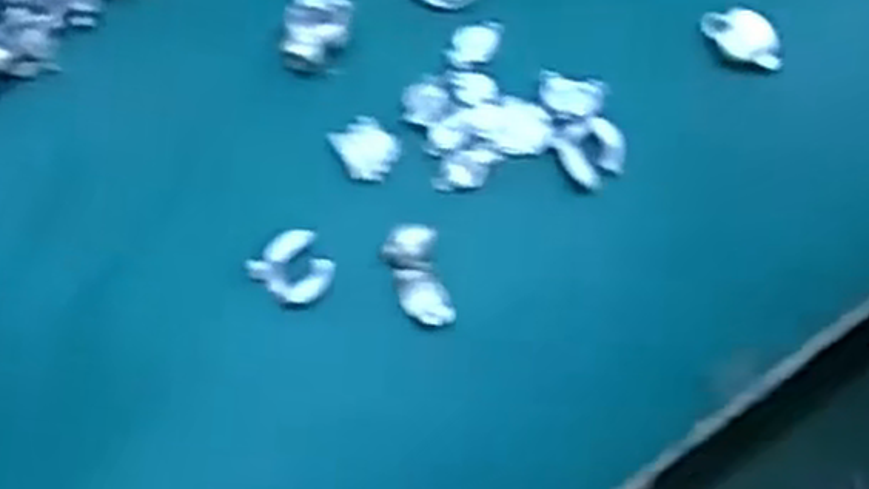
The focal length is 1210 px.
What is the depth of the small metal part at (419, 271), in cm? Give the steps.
Opposite edges: (405, 224), (431, 328)
Actual size ~ 2.5 cm
Size in the image = sqrt((431 - 405)**2 + (328 - 224)**2) = 107 px
Depth = focal length * actual size / size in the image = 1210 * 2.5 / 107 = 28.3 cm
